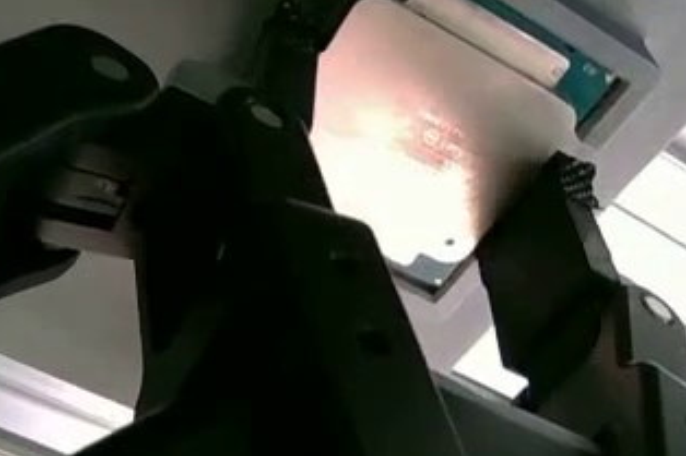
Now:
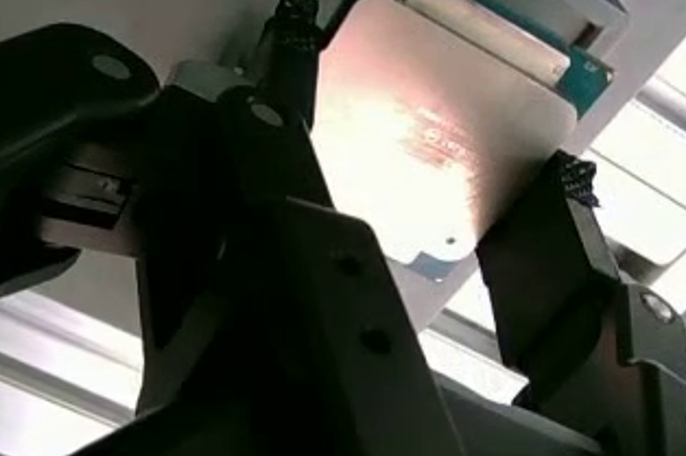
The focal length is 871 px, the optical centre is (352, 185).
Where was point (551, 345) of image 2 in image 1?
on the gripper
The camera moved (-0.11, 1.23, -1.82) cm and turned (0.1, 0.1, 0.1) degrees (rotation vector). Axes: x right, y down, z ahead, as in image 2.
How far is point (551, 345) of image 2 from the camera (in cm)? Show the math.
Same point in image 1: it moves with the camera, so can't triangulate
Estimated depth ~ 12.9 cm
